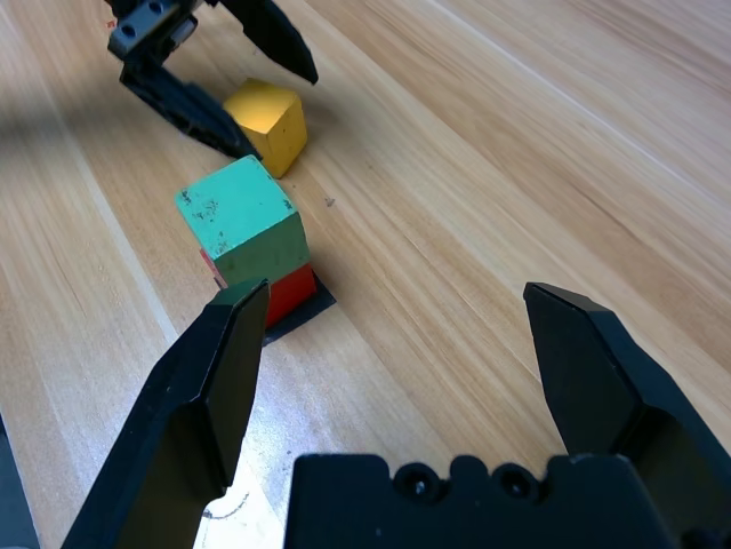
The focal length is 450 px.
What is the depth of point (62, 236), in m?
0.283
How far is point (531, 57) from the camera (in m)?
0.355
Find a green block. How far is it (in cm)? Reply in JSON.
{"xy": [242, 217], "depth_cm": 19.3}
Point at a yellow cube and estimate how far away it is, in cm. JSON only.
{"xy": [267, 109], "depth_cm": 27.7}
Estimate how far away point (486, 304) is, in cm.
24.7
